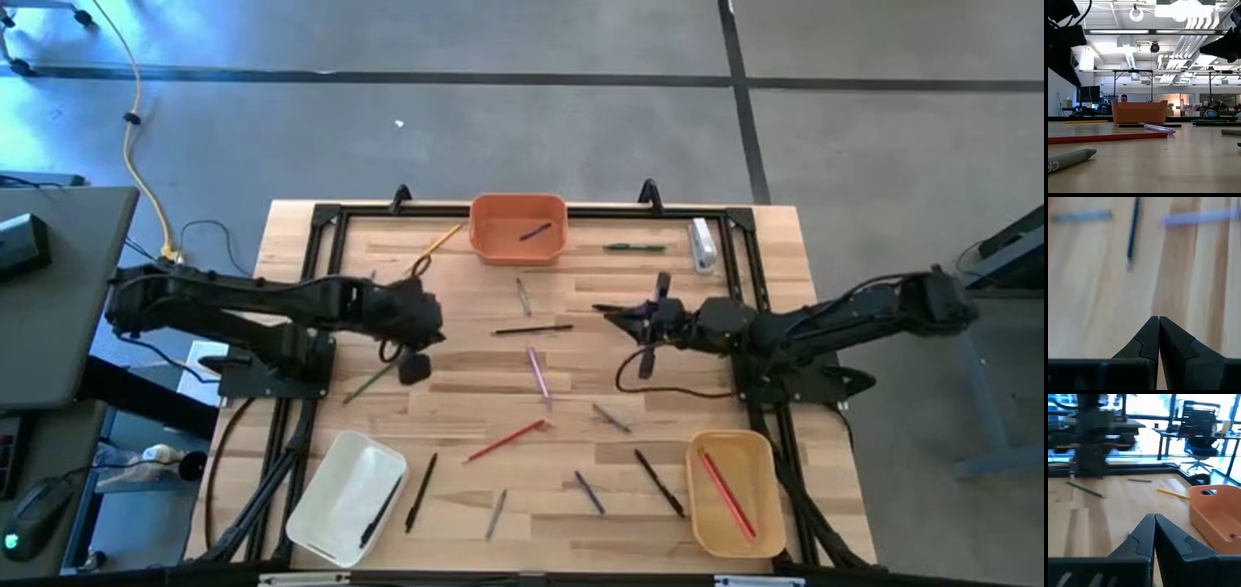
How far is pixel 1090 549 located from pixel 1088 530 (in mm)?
58

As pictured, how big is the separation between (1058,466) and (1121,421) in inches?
21.82

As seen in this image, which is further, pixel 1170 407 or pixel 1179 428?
pixel 1170 407

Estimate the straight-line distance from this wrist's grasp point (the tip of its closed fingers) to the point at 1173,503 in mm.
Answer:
405

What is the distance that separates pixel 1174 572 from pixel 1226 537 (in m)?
0.37

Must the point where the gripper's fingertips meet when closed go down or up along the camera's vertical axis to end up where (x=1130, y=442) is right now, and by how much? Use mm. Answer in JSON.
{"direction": "up", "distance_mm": 139}

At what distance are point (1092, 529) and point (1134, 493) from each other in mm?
199

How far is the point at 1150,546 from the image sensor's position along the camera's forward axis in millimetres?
65

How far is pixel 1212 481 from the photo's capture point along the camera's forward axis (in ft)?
10.06

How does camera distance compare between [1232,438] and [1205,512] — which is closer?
[1205,512]

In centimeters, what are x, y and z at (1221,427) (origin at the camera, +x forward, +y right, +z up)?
(275.4, 120.7, 100.0)

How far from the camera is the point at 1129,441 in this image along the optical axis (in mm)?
430

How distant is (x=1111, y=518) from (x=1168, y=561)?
0.36m

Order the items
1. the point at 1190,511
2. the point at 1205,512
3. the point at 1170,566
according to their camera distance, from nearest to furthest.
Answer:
the point at 1170,566 → the point at 1190,511 → the point at 1205,512

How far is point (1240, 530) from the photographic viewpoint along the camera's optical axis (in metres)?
0.41

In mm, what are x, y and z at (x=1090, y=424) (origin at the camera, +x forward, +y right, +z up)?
(400, -126, 155)

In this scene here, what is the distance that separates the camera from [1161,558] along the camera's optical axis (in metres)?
0.08

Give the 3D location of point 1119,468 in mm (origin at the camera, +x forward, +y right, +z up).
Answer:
(704, -102, 88)

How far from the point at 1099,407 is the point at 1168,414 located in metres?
3.54

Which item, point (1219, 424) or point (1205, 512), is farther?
point (1219, 424)

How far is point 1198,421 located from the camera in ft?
7.61

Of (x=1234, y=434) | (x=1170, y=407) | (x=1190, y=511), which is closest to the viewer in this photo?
(x=1190, y=511)

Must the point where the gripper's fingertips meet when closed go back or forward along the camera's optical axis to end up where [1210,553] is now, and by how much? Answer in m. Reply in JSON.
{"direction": "back", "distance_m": 0.049}

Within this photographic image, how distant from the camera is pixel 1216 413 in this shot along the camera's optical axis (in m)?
2.36

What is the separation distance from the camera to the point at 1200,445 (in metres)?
2.92

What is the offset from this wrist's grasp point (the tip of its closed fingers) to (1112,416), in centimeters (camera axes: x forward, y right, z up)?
(26.8, -7.7, 18.0)

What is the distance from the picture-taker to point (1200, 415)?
2298 mm
